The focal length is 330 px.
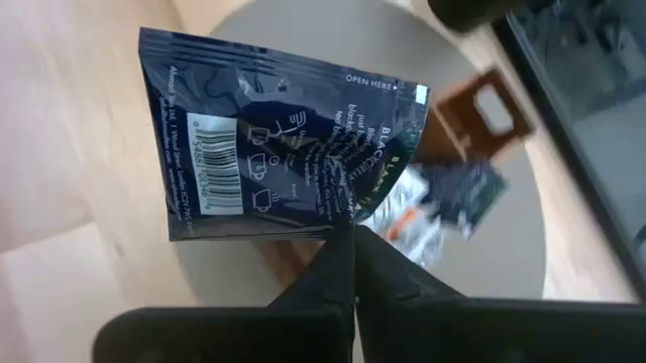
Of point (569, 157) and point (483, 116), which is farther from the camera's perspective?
point (569, 157)

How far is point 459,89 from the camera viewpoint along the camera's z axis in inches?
10.91

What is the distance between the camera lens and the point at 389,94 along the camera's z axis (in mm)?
95

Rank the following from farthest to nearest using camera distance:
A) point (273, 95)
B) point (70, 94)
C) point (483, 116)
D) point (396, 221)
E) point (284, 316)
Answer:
1. point (483, 116)
2. point (70, 94)
3. point (396, 221)
4. point (273, 95)
5. point (284, 316)

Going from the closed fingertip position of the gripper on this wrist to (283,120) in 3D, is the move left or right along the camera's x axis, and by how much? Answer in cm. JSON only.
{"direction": "left", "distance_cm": 2.1}

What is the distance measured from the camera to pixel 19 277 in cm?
15.8

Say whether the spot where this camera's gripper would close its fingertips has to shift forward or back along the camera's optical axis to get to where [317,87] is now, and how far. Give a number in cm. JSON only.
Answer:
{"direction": "back", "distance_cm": 1.9}

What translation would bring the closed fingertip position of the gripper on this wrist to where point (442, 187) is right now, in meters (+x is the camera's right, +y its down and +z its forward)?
(0.068, -0.016, 0.100)

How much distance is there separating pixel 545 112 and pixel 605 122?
271.1cm

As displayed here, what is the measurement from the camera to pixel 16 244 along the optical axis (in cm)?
16.0

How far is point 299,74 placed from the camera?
0.089 m

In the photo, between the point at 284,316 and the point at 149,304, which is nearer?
the point at 284,316

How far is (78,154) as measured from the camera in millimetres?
182

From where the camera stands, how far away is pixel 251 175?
3.78 inches

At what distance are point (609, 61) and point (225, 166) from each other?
382.2cm

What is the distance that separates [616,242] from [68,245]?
0.544 m

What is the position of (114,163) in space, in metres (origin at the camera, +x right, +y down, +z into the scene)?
(-0.119, -0.011, 0.189)

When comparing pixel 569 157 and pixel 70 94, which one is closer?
pixel 70 94

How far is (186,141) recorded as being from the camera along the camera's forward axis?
8.8 cm

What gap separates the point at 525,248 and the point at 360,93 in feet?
1.066

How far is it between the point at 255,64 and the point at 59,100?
166 mm

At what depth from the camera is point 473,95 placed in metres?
0.301

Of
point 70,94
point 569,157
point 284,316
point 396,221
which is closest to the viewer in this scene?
point 284,316

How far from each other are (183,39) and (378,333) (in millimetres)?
84

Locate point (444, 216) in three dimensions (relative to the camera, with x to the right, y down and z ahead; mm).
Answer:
(74, 20, 195)

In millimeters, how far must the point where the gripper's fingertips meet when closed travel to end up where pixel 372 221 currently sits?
54

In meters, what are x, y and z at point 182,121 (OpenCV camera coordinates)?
(-0.036, -0.016, 0.085)
